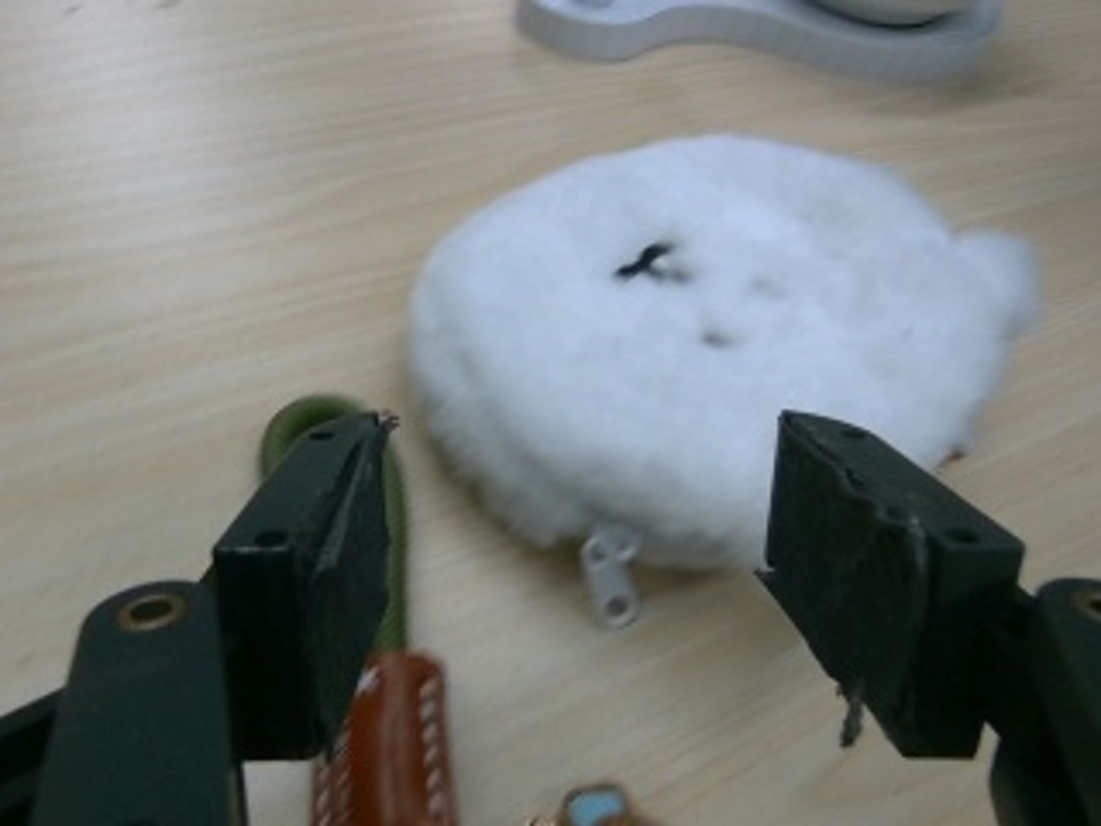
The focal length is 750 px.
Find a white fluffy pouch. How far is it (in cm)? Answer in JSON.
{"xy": [713, 283], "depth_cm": 18.4}
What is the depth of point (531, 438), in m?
0.155
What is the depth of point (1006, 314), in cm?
17.6
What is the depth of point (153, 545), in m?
0.153
